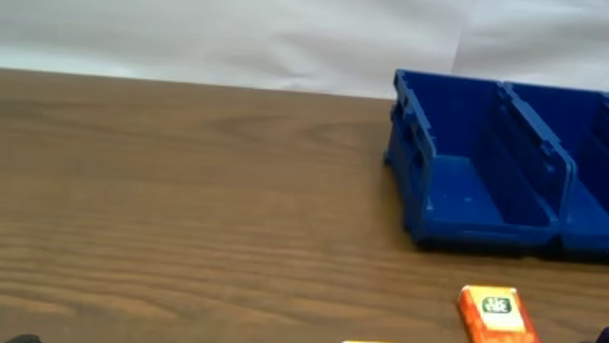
Tell me: the surface at (436, 190) or the surface at (497, 274), which is nearer the camera?
surface at (497, 274)
If I'm looking through this camera, how far away is the surface at (290, 37)? [centimeters] Number only.
59.3
How far away from the viewer does the surface at (359, 315) sit? [centimeters] Number only.
33.6
Give me the direct distance from the surface at (497, 274) to the surface at (290, 37). [centimeters] Number only.
34.2
